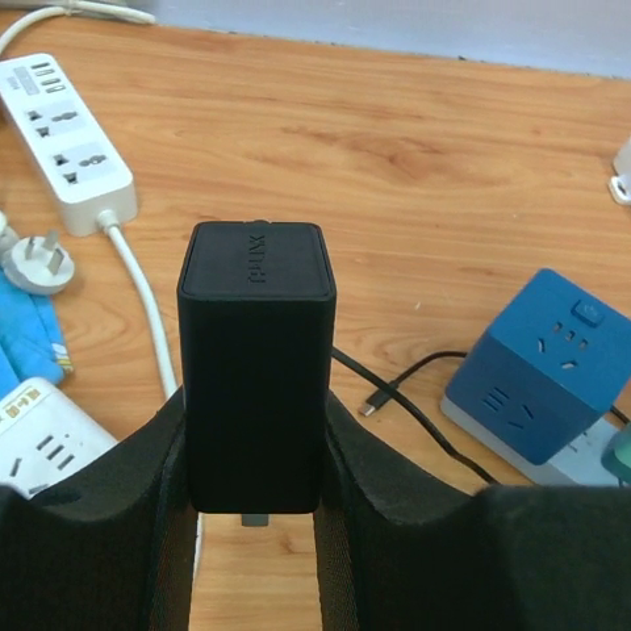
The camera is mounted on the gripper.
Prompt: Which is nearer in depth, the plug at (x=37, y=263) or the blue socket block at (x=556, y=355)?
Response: the blue socket block

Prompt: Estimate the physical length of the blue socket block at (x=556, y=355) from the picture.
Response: 3.2 inches

